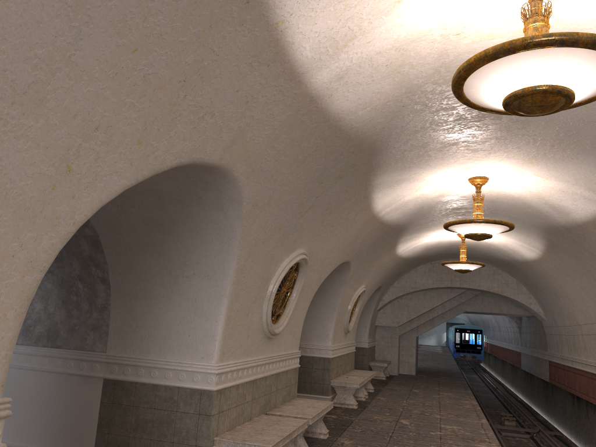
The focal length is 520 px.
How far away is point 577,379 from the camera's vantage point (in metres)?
13.1

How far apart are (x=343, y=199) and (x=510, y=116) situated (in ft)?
7.35

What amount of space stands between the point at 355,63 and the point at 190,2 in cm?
169

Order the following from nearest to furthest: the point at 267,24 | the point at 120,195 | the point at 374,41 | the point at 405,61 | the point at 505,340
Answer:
1. the point at 267,24
2. the point at 374,41
3. the point at 405,61
4. the point at 120,195
5. the point at 505,340

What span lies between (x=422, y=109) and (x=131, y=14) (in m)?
3.43

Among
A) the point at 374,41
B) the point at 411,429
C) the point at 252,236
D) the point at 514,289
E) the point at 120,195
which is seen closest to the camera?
the point at 374,41

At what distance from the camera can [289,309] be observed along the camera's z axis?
23.9 feet

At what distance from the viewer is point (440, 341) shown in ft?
172

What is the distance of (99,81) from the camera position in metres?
2.56

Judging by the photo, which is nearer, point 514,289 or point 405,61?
point 405,61

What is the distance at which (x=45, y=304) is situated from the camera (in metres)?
5.86

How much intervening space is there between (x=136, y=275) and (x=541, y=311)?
14.1m

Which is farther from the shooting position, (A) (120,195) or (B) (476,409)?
(B) (476,409)

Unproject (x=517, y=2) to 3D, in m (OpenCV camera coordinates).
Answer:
(1.53, -1.54, 3.61)

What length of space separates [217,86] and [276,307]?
4.09 meters

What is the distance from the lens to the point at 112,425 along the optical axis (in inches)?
212

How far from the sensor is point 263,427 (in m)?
5.83

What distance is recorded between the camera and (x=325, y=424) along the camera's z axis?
883 cm

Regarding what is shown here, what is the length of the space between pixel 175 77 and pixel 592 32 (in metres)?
3.08

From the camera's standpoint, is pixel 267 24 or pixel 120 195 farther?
pixel 120 195

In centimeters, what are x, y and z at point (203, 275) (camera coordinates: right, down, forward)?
(-97, 53, 530)

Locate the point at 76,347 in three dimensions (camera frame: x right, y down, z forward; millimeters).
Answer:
(-2439, 1369, 5685)

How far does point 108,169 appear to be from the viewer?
2.96m
